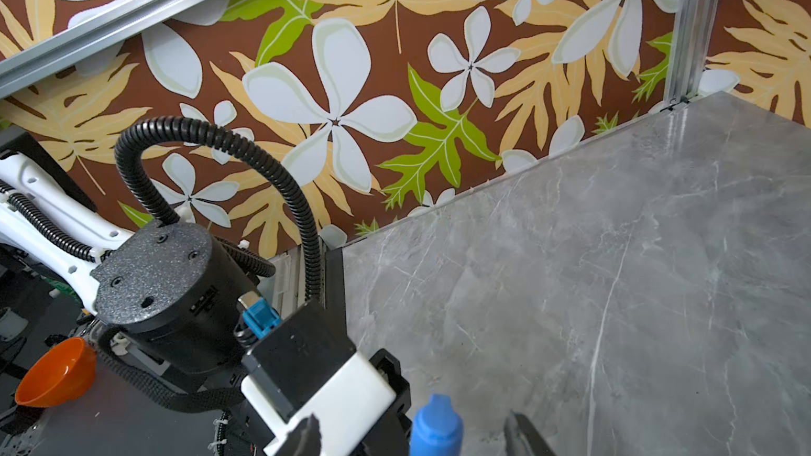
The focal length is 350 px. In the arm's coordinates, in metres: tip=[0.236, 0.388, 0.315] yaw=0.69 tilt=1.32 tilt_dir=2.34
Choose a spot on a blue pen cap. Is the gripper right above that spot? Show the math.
Blue pen cap: at (435, 442)
Going straight down, the gripper lands: below the picture
Offset right in the picture ≈ 0.012 m
Offset up in the picture ≈ -0.007 m (measured parallel to the ground, though from here the point appears above the landing spot)
Picture right, in the arm's axes = (cos(yaw), sin(yaw)) = (cos(0.69), sin(0.69)) = (0.771, 0.637)
Picture up, in the arm's axes = (-sin(yaw), cos(yaw)) = (-0.637, 0.771)
Move = offset right · picture right + offset up · picture up = 0.012 · (0.771, 0.637) + (-0.007) · (-0.637, 0.771) = (0.014, 0.002) m
Target = tip + move = (0.236, 0.388) + (0.014, 0.002) = (0.250, 0.390) m
Length of the move = √(0.014² + 0.002²) = 0.014 m
Lined up (within 0.02 m)? 0.014 < 0.02, so yes
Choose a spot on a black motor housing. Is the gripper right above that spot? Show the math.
Black motor housing: at (173, 284)
Going straight down, the gripper lands: below the picture
Offset right in the picture ≈ -0.110 m
Offset up in the picture ≈ 0.073 m
Picture right, in the arm's axes = (cos(yaw), sin(yaw)) = (cos(0.69), sin(0.69)) = (0.771, 0.637)
Picture up, in the arm's axes = (-sin(yaw), cos(yaw)) = (-0.637, 0.771)
Move = offset right · picture right + offset up · picture up = -0.110 · (0.771, 0.637) + 0.073 · (-0.637, 0.771) = (-0.131, -0.014) m
Target = tip + move = (0.236, 0.388) + (-0.131, -0.014) = (0.105, 0.374) m
Length of the move = √((-0.131)² + (-0.014)²) = 0.132 m
Lined up (within 0.02 m)? 0.132 ≥ 0.02, so no
